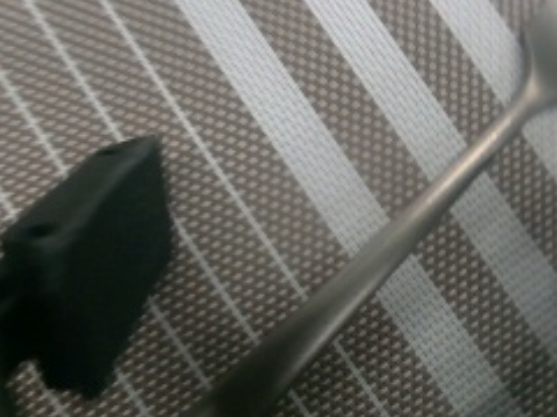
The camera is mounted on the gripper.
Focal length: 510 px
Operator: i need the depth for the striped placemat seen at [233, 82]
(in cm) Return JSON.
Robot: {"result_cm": 10.7}
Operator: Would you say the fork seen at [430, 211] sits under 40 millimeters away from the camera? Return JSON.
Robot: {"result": false}
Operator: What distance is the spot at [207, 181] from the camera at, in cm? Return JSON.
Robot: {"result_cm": 10.7}
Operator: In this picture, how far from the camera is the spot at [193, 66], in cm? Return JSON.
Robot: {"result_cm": 10.8}
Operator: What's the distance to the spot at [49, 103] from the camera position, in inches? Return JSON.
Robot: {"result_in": 4.3}
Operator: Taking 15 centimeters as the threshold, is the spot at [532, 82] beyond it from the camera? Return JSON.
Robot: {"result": false}
